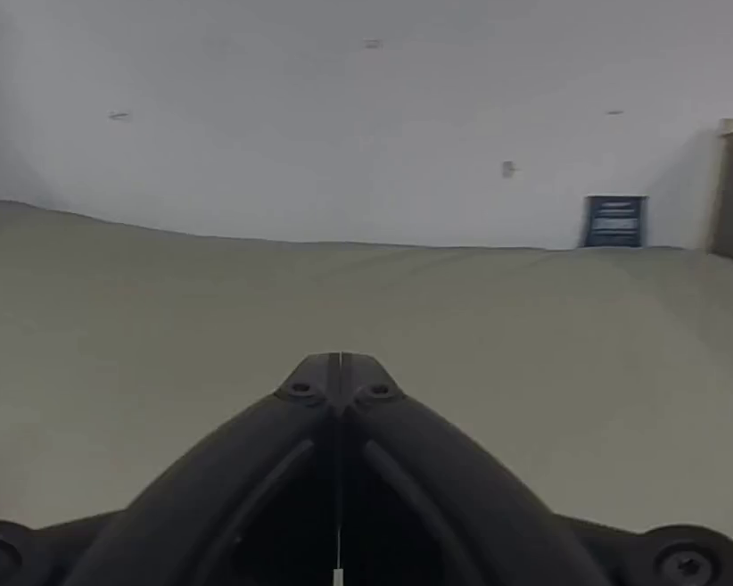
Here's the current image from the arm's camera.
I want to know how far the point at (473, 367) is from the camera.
71.8 cm or so.
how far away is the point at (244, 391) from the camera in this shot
That's 65.6 cm.
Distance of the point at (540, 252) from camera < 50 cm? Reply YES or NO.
NO
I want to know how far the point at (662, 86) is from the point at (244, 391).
It's about 116.4 cm.
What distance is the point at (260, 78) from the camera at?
It's roughly 108.1 cm from the lens.
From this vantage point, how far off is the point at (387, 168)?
I'd estimate 116.6 cm.
